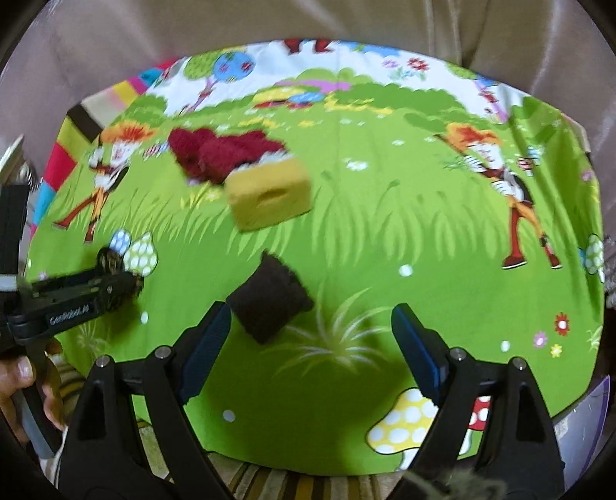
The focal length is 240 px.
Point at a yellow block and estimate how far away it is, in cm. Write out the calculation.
Position in the image: (266, 195)
Edges: (230, 205), (310, 182)
Size in the image = √((310 − 230)² + (205 − 182)²) = 83 px
Actual size ≈ 6.3 cm
Distance from the camera = focal length × actual size ÷ size in the image = 240 × 6.3 ÷ 83 = 18.2 cm
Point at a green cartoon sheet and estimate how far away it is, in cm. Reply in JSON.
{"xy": [456, 191], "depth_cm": 22.2}
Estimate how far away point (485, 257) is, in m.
0.181
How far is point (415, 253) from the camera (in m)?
0.188
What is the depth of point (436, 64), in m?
0.349
